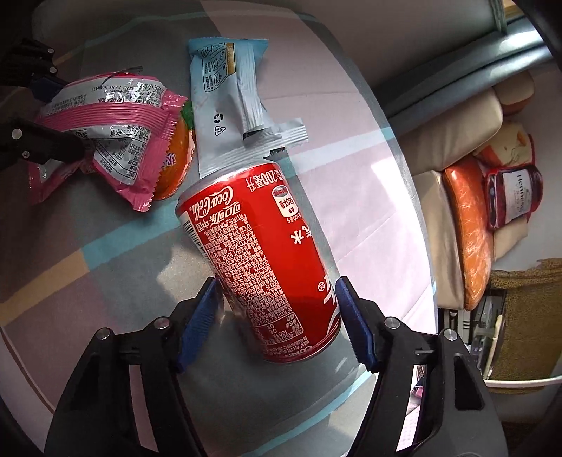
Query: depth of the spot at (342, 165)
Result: 17.8 cm
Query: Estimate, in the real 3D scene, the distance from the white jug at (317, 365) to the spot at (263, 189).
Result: not in frame
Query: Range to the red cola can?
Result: 8.3 cm
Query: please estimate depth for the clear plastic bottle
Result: can't see any clear plastic bottle
